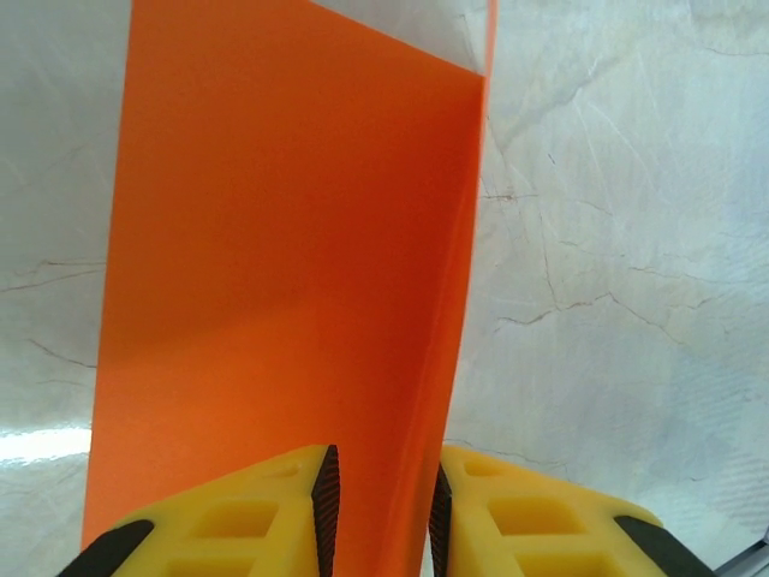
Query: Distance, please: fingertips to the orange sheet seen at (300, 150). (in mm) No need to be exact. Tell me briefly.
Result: 77 millimeters from the fingertips.
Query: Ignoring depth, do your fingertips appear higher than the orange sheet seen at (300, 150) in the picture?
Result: No.
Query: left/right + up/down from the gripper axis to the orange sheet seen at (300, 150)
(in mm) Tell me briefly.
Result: Go 20 millimeters to the left and 52 millimeters up.
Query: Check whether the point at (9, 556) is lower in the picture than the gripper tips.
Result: Yes.
